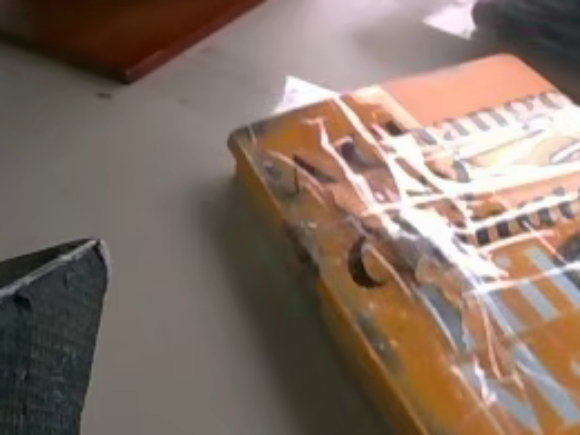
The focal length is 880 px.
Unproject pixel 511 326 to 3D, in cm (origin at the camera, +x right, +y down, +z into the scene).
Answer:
(6.8, 3.3, 26.8)

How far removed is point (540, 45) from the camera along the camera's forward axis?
46.4cm

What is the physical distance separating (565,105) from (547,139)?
3.1 cm

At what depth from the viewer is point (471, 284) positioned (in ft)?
0.94

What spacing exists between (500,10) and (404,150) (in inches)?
6.85

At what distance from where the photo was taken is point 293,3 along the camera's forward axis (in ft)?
1.91

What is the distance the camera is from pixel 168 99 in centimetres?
49.2

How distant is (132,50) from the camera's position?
20.32 inches

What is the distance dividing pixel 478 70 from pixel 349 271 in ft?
0.51

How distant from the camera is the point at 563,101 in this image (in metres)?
0.38

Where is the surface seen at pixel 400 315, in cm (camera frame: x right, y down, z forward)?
(3.5, 3.0, 27.6)

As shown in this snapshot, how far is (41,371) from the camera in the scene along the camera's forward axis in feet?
0.28

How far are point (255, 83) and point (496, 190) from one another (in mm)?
210

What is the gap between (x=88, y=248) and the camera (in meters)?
0.10

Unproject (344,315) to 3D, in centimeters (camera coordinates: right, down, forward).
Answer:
(1.8, 3.1, 28.2)

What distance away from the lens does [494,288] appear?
11.11 inches
